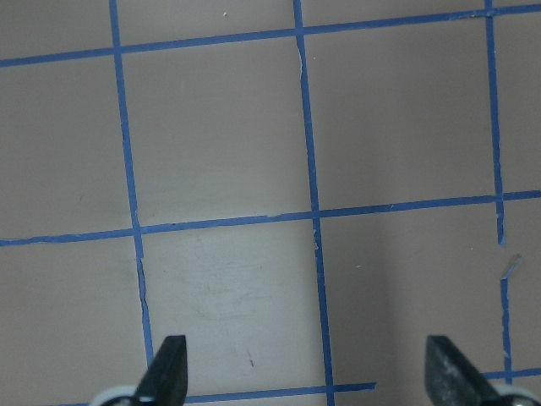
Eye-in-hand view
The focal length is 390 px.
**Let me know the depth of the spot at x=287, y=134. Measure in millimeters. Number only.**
513

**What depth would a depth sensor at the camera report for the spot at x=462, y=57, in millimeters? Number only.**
503

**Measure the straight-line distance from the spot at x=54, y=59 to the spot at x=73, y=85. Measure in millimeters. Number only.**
42

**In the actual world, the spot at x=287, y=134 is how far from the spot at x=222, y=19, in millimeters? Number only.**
171

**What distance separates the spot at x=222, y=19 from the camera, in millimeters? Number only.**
506

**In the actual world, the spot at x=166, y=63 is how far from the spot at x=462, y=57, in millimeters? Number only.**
383

